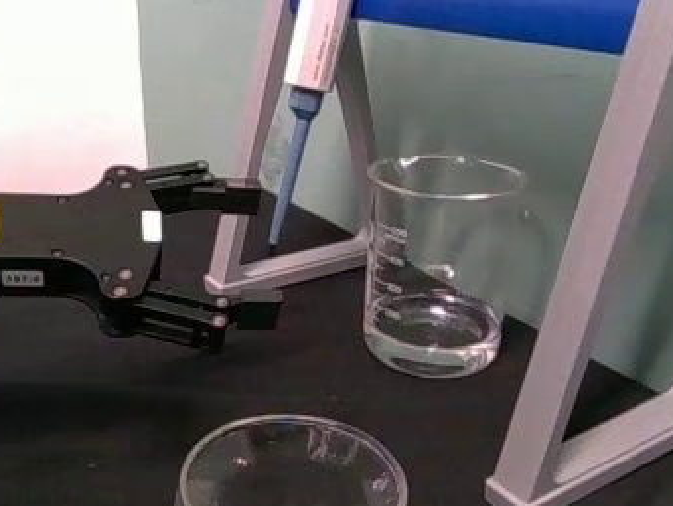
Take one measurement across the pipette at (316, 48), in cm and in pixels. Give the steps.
True span ~ 3.0 cm
Opposite edges: (290, 43), (338, 53)
Apparent span = sqrt((338 - 290)**2 + (53 - 43)**2) = 49 px
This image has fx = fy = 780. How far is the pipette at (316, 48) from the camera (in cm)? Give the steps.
Depth = focal length * true span / apparent span = 780 * 3.0 / 49 = 47.8 cm
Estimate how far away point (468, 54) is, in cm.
54.4
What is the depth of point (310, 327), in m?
0.538
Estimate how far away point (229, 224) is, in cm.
56.4
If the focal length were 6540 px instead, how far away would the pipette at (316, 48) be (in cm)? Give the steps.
Depth = focal length * true span / apparent span = 6540 * 3.0 / 49 = 400.4 cm
